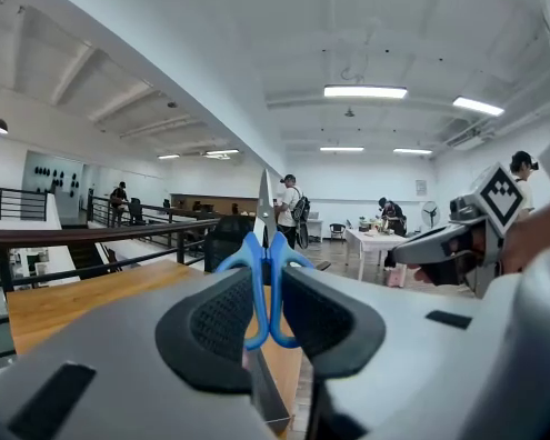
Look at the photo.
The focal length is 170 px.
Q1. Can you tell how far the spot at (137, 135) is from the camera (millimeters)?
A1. 4039 mm or so.

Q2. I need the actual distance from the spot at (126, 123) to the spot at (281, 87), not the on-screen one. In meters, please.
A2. 4.787 m or so.

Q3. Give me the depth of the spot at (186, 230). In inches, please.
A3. The camera is 57.5 in from the spot at (186, 230).

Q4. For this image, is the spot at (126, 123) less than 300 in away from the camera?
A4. Yes

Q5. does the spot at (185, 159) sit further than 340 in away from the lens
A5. No

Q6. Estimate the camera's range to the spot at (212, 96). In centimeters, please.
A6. Around 146.5 cm.

